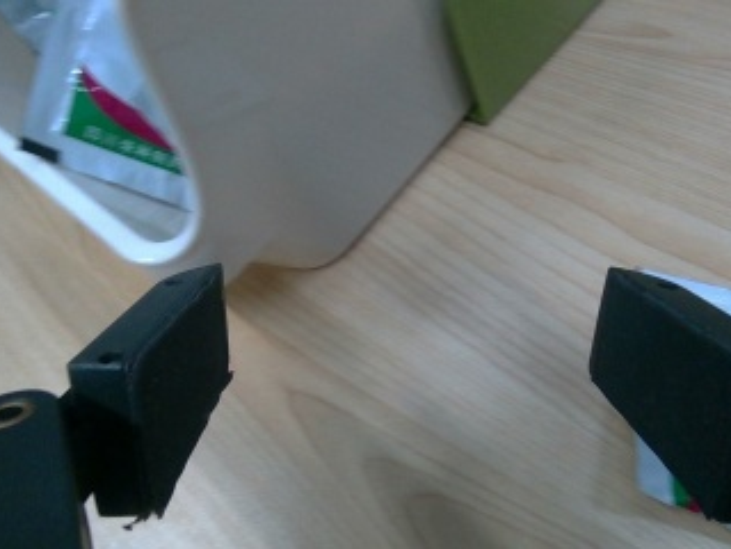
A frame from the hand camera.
what depth is the surface at (430, 92) at
(in cm) Roughly is fine. Approximately 17 centimetres
Please estimate how far the box wall near (300, 113) lies from the surface at (476, 213). (in cm) Roughly is fine. Approximately 8 centimetres
Find how much deeper the surface at (487, 259) is than the surface at (220, 289) in this image. (in cm) Roughly is fine. Approximately 8 centimetres
is the camera less than 6 centimetres away from the box wall near (300, 113) No
between the surface at (531, 177) and the surface at (528, 312) which is further from camera The surface at (531, 177)
